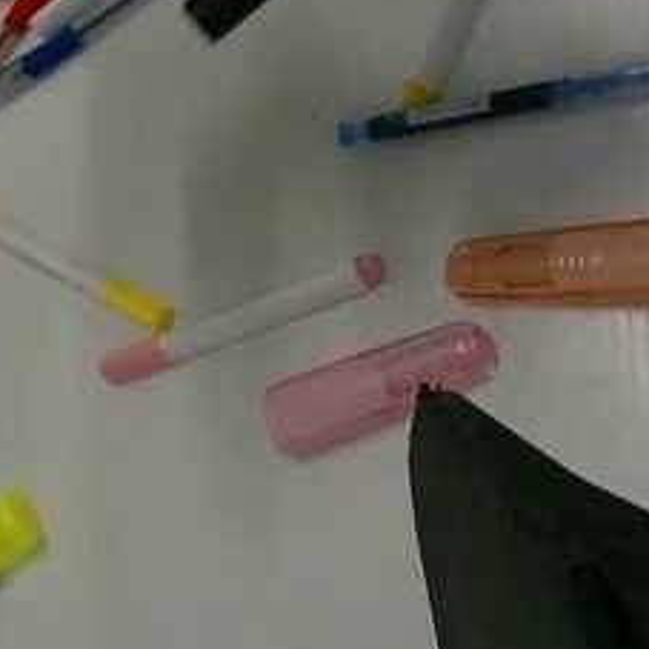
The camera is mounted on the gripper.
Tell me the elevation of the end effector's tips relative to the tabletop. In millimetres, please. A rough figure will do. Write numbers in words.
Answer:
Two hundred forty-nine millimetres
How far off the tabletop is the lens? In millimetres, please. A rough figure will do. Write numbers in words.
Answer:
Three hundred seventy-five millimetres
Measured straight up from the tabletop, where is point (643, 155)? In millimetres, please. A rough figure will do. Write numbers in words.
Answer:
Zero millimetres
